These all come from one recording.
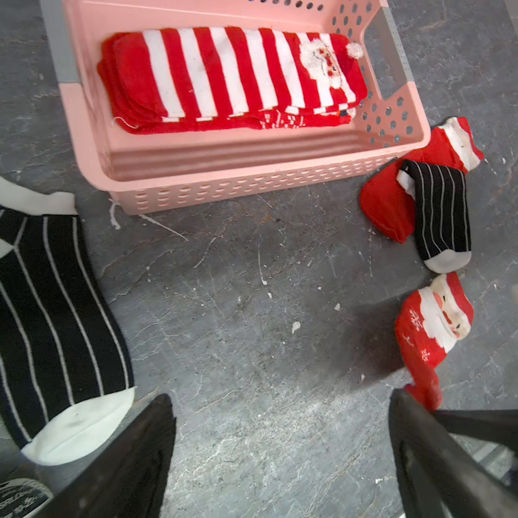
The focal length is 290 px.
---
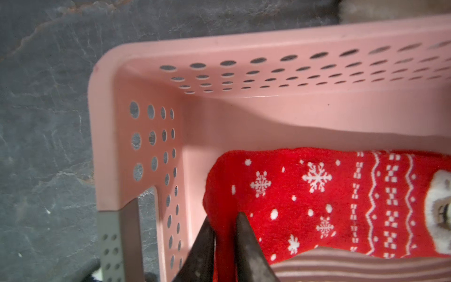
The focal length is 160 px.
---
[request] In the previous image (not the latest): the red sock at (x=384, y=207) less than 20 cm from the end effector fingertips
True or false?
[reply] False.
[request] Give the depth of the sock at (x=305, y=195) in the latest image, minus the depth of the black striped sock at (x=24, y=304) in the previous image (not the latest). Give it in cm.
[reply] -7.6
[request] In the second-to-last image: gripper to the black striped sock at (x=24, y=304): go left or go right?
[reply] left
